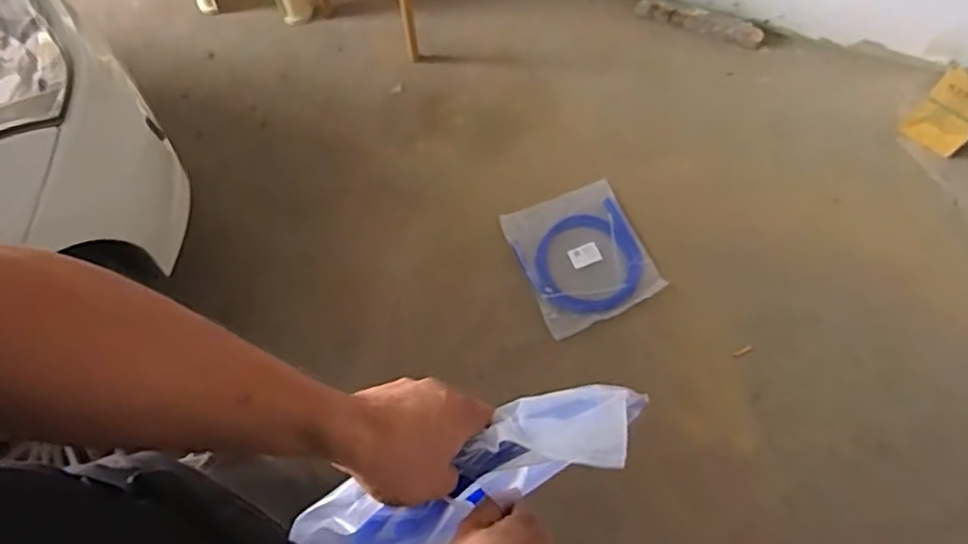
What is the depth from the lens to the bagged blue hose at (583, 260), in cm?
155.3
